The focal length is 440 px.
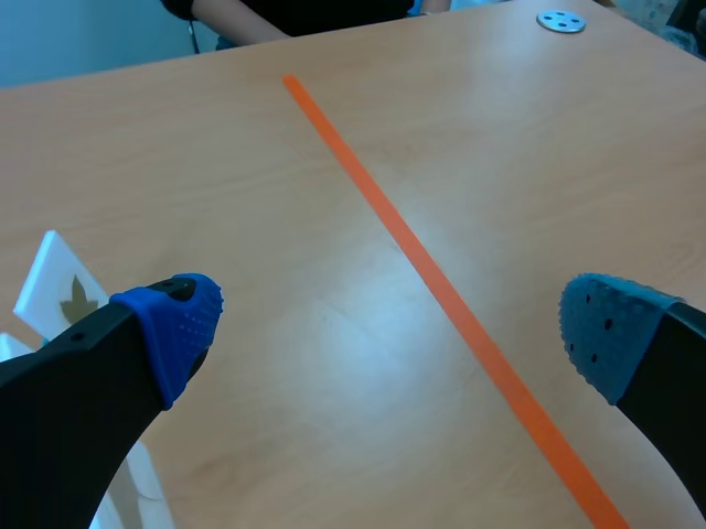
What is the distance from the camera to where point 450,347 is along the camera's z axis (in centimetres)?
32.4

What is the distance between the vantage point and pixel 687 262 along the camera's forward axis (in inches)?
14.96

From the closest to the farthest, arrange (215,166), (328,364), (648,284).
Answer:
(328,364) < (648,284) < (215,166)

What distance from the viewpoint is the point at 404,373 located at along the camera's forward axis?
1.019 feet

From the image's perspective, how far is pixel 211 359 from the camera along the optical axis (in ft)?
1.01

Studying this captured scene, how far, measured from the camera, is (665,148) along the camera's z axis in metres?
0.47

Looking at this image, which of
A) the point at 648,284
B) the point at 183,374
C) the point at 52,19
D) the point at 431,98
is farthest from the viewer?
the point at 52,19

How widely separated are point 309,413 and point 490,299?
0.552 ft

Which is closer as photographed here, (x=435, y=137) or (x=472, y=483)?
(x=472, y=483)

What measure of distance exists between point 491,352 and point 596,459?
9.5 cm

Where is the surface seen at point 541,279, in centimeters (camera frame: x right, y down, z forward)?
(15.4, 0.6, 36.3)

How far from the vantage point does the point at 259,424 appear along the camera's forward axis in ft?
0.94

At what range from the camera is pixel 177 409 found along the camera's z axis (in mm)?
288

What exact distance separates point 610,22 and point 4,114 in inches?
31.19

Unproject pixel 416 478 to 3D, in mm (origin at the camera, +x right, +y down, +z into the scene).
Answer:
(37, 130, 271)

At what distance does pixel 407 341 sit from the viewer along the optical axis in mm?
325

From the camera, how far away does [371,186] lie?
41.6 cm

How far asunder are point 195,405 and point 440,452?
0.17m

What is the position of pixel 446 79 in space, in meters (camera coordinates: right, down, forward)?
(0.109, -0.235, 0.525)

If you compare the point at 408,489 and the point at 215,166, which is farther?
the point at 215,166

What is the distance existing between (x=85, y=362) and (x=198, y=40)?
3.742 feet

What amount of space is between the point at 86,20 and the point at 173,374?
106.4 centimetres

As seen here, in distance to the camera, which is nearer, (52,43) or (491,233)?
(491,233)
